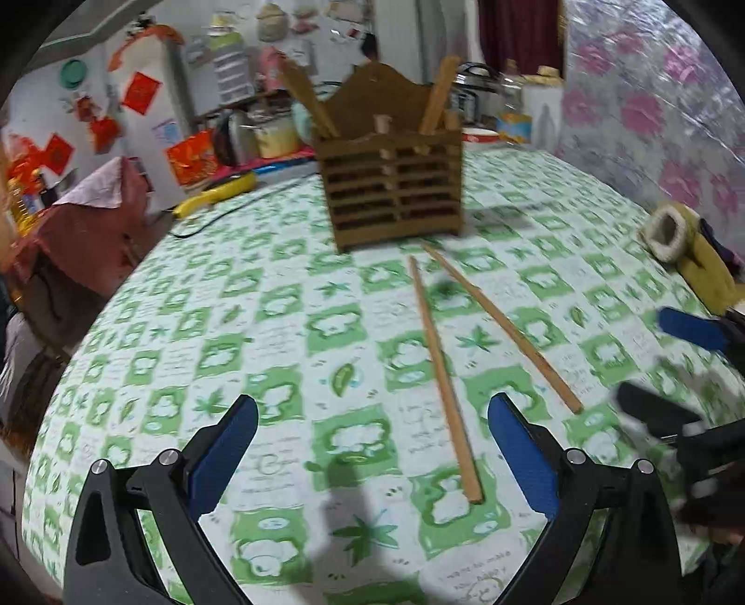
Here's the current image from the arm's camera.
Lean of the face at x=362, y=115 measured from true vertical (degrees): 6
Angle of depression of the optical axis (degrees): 40
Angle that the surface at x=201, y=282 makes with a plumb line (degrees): 90
